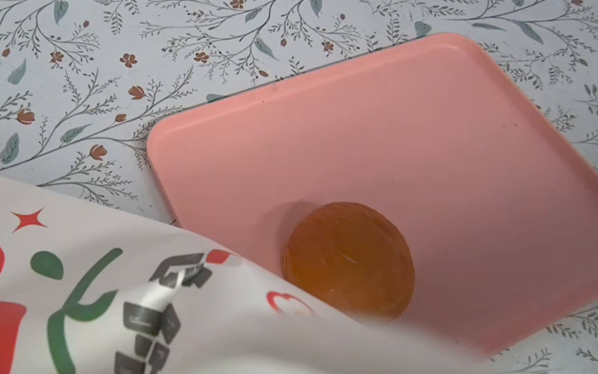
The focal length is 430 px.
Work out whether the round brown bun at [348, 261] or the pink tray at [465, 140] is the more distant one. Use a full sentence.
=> Between the round brown bun at [348, 261] and the pink tray at [465, 140], the object deeper in the scene is the pink tray.
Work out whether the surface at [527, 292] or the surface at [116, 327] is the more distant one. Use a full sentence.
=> Between the surface at [527, 292] and the surface at [116, 327], the object deeper in the scene is the surface at [527, 292].
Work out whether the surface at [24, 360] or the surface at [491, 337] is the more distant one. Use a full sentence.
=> Between the surface at [24, 360] and the surface at [491, 337], the object deeper in the scene is the surface at [491, 337].
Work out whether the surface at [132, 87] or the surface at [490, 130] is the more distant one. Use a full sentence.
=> Between the surface at [132, 87] and the surface at [490, 130], the object deeper in the scene is the surface at [490, 130].
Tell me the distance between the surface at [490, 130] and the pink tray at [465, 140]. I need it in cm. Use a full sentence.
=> Measured in 3D, the distance from the surface at [490, 130] to the pink tray at [465, 140] is 3.3 cm.
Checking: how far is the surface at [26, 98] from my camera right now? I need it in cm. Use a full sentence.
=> From the look of it, the surface at [26, 98] is 35.1 cm from the camera.
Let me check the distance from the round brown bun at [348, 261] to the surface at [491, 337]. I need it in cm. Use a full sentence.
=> The Euclidean distance from the round brown bun at [348, 261] to the surface at [491, 337] measures 14.5 cm.
